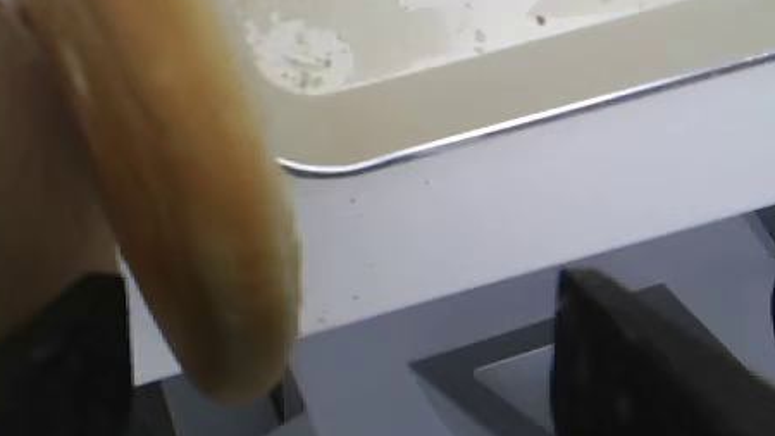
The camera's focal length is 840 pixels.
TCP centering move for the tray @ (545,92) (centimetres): 4.9 right / 0.8 up
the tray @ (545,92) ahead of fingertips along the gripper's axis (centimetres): 8.5
